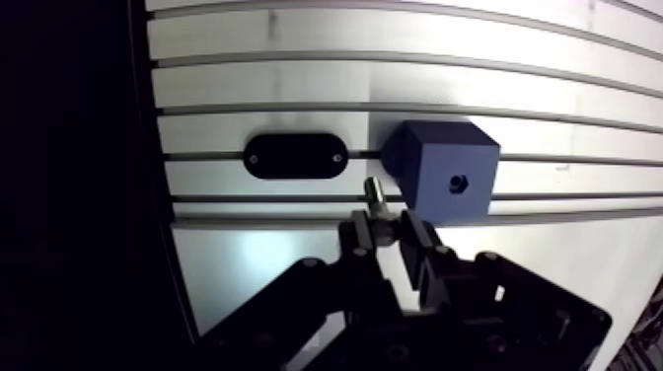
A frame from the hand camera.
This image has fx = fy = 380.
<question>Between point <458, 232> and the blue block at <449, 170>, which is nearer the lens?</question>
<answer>the blue block at <449, 170></answer>
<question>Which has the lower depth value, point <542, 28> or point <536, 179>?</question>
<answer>Point <542, 28> is in front.</answer>
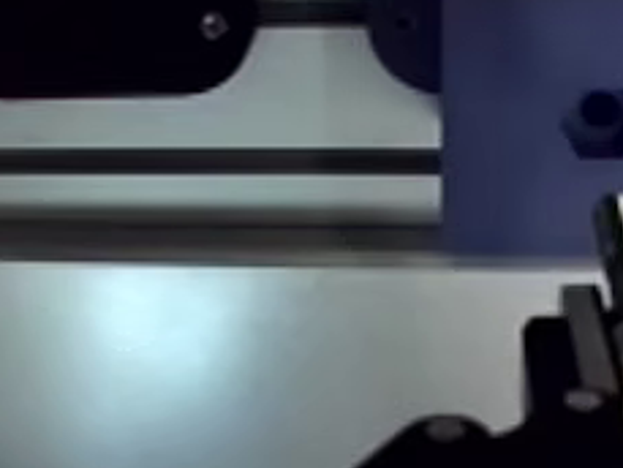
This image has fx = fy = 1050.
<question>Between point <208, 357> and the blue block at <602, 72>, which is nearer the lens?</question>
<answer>the blue block at <602, 72></answer>
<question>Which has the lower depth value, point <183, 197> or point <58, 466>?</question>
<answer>Point <183, 197> is in front.</answer>
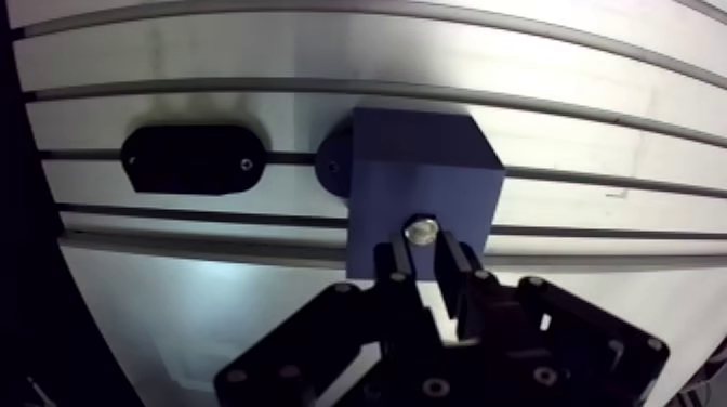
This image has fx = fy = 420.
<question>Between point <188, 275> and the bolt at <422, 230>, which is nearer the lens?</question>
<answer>the bolt at <422, 230></answer>
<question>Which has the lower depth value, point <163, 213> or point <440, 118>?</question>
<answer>Point <440, 118> is in front.</answer>
